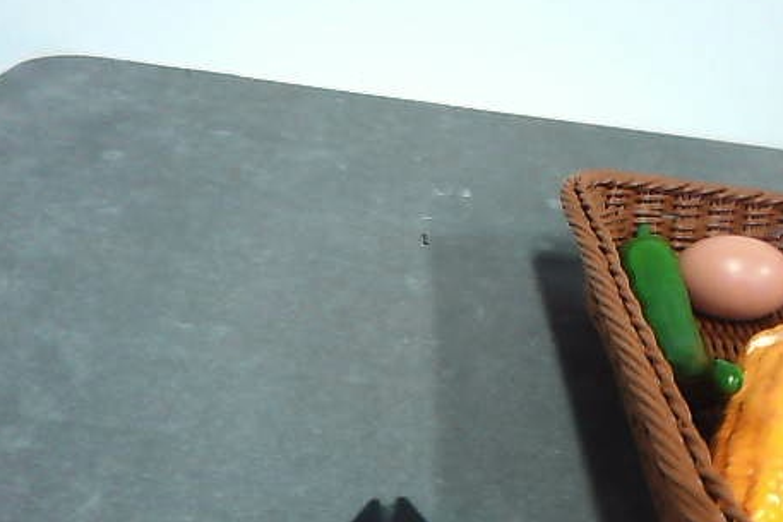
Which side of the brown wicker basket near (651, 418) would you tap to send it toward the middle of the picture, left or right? right
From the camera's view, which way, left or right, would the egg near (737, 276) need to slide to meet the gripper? left
